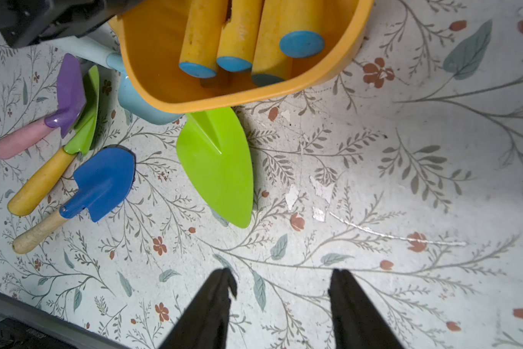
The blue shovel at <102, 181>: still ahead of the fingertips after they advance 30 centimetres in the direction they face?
No.
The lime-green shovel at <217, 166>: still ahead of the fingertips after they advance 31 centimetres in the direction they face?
No.
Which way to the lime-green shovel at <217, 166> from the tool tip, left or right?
From the hand's current position, the lime-green shovel at <217, 166> is to the left.
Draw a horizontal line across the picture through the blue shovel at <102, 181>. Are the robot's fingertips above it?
No.
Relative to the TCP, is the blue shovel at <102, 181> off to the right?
No.
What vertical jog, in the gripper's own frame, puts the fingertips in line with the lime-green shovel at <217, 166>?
For the arm to point straight at the lime-green shovel at <217, 166>, its up/down shift in the gripper's frame is 3.5 centimetres down.
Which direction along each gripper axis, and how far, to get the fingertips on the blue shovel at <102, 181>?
The TCP reaches the blue shovel at <102, 181> after a tool-frame translation of 20.2 centimetres left, 8.2 centimetres down and 17.1 centimetres forward.
